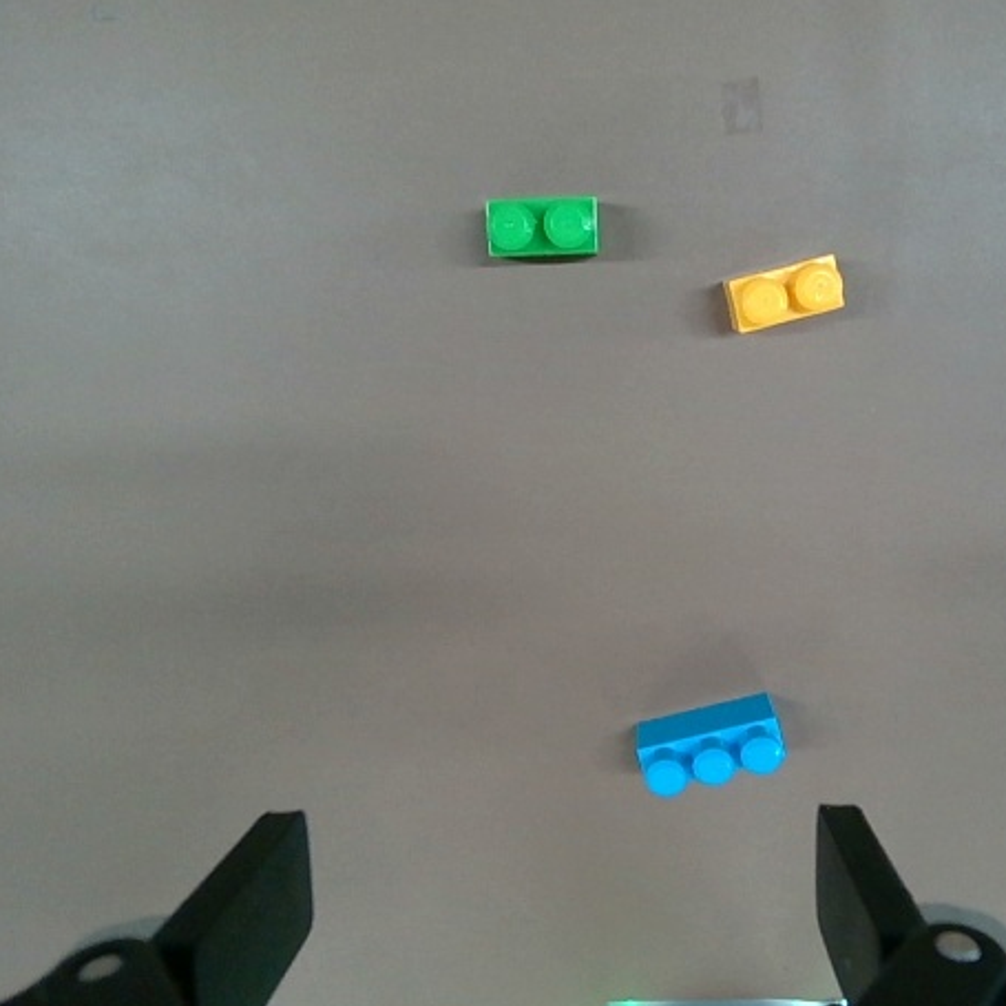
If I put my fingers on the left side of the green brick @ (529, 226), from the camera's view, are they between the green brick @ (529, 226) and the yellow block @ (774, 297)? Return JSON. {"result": "no"}
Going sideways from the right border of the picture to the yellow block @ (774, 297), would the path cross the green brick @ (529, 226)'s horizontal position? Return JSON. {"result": "no"}
